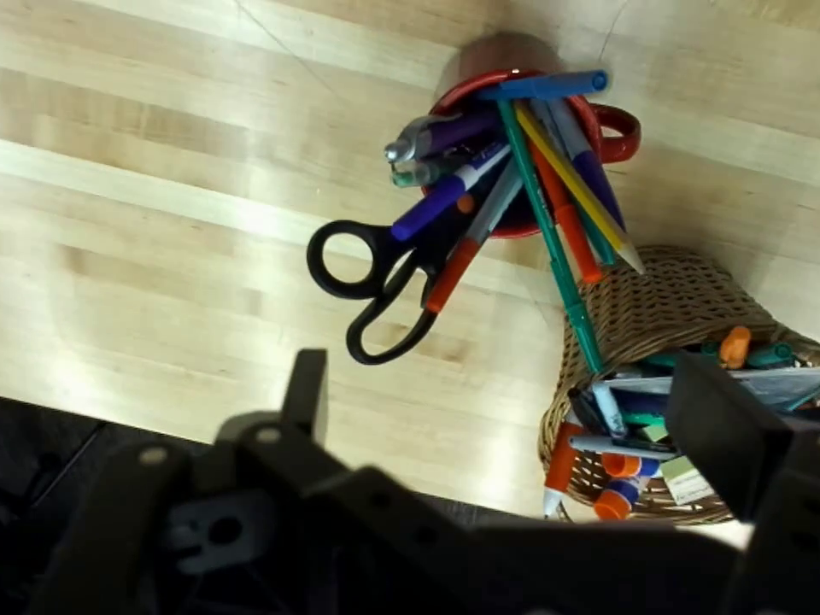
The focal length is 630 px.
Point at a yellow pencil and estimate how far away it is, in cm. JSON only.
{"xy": [612, 231], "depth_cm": 28.0}
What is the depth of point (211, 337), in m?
0.52
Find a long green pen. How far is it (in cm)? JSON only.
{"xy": [559, 261], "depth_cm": 32.2}
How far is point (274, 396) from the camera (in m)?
0.56
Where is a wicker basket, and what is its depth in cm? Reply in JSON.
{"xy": [672, 308], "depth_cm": 35.1}
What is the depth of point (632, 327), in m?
0.35
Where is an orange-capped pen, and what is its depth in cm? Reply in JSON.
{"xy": [566, 216], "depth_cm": 30.0}
